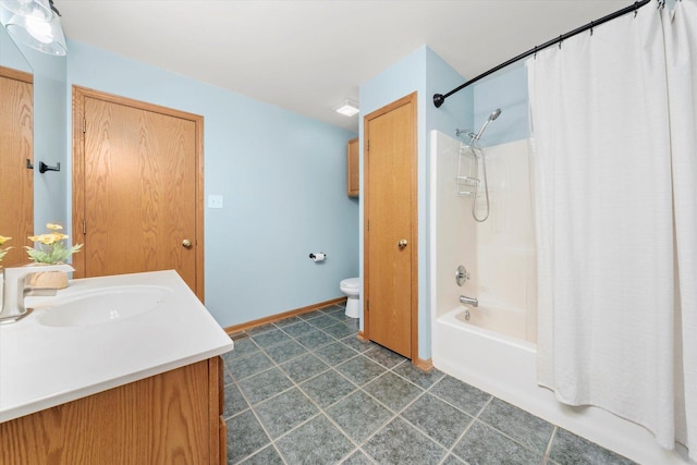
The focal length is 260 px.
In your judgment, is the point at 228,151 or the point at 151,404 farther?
the point at 228,151

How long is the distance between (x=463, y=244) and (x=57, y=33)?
2686mm

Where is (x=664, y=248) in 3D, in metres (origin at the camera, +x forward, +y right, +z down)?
(1.04, 1.28, 0.07)

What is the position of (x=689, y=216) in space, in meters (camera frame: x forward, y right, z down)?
(0.98, 1.31, -0.06)

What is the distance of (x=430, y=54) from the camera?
189cm

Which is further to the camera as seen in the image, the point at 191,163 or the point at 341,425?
the point at 191,163

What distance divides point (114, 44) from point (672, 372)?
358cm

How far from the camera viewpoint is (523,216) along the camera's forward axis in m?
2.03

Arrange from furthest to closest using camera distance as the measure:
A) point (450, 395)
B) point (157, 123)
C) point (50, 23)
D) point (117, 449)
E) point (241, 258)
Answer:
point (241, 258), point (157, 123), point (450, 395), point (50, 23), point (117, 449)

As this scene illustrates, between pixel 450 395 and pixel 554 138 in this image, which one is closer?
pixel 554 138

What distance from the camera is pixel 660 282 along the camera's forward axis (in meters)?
1.04

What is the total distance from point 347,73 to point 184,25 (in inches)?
46.2

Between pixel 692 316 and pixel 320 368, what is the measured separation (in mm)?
1882

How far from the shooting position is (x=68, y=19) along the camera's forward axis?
1.58 m

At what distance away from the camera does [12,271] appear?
77cm

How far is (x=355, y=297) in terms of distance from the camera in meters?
2.88

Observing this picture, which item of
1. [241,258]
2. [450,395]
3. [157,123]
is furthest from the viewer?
[241,258]

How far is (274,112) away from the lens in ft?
8.95

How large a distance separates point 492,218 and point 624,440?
1.49m

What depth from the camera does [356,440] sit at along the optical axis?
49.9 inches

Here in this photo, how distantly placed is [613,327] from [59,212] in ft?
10.3

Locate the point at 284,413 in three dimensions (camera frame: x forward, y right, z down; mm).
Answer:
(1451, -360, 1022)

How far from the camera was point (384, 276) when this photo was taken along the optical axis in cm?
214
